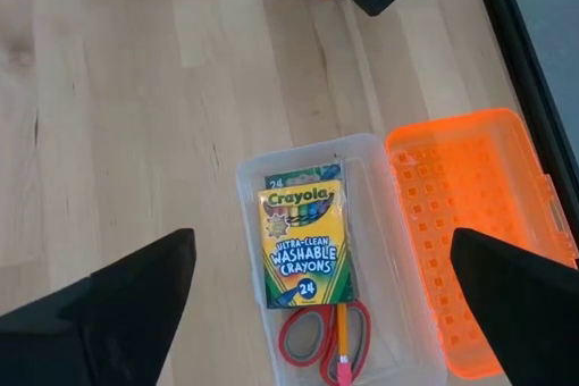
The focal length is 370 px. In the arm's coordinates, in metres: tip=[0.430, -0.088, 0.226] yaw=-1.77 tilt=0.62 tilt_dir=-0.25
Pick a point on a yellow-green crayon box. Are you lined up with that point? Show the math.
Yellow-green crayon box: pixel (307, 257)
Going straight down, the gripper lands at: (293, 267)
Error right in the image: about 0.011 m
Error up in the image: about 0.008 m
Image right, in the arm's axes = (cos(yaw), sin(yaw)) = (cos(-1.77), sin(-1.77)) = (-0.198, -0.980)
Image up, in the arm's axes = (-sin(yaw), cos(yaw)) = (0.980, -0.198)
Move = error right * image right + error up * image up = 0.011 * (-0.198, -0.980) + 0.008 * (0.980, -0.198) = (0.006, -0.012) m
New position = tip + move = (0.430, -0.088) + (0.006, -0.012) = (0.436, -0.100) m
Length of the move = sqrt(0.006^2 + (-0.012)^2) = 0.013 m
Lined up (within 0.02 m)? 0.013 < 0.02, so yes
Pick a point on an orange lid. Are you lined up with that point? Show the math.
Orange lid: pixel (473, 183)
Going straight down, the gripper lands at: (293, 267)
Error right in the image: about 0.177 m
Error up in the image: about 0.081 m
Image right, in the arm's axes = (cos(yaw), sin(yaw)) = (cos(-1.77), sin(-1.77)) = (-0.198, -0.980)
Image up, in the arm's axes = (-sin(yaw), cos(yaw)) = (0.980, -0.198)
Move = error right * image right + error up * image up = 0.177 * (-0.198, -0.980) + 0.081 * (0.980, -0.198) = (0.044, -0.189) m
New position = tip + move = (0.430, -0.088) + (0.044, -0.189) = (0.474, -0.277) m
Length of the move = sqrt(0.044^2 + (-0.189)^2) = 0.194 m
Lined up (within 0.02 m)? 0.194 >= 0.02, so no
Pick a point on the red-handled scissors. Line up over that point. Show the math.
Red-handled scissors: pixel (319, 313)
Going straight down, the gripper lands at: (293, 267)
Error right in the image: about 0.024 m
Error up in the image: about -0.038 m
Image right, in the arm's axes = (cos(yaw), sin(yaw)) = (cos(-1.77), sin(-1.77)) = (-0.198, -0.980)
Image up, in the arm's axes = (-sin(yaw), cos(yaw)) = (0.980, -0.198)
Move = error right * image right + error up * image up = 0.024 * (-0.198, -0.980) + (-0.038) * (0.980, -0.198) = (-0.042, -0.016) m
New position = tip + move = (0.430, -0.088) + (-0.042, -0.016) = (0.388, -0.104) m
Length of the move = sqrt((-0.042)^2 + (-0.016)^2) = 0.045 m
Lined up to begin with (within 0.02 m)? 0.045 >= 0.02, so no
